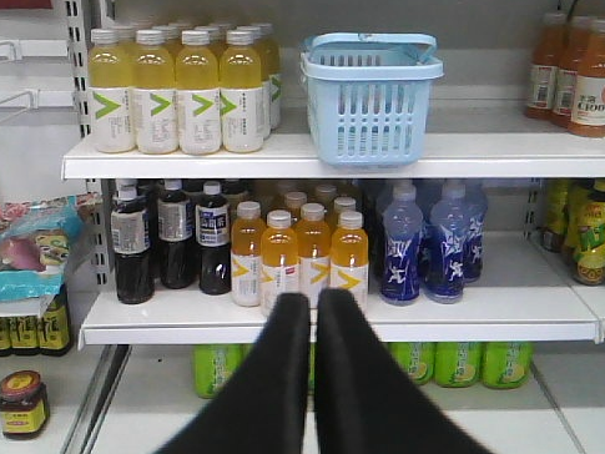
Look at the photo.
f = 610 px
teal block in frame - False
real distance the point at 520,280 to the light blue basket at 372,99 - 566 mm
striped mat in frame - False
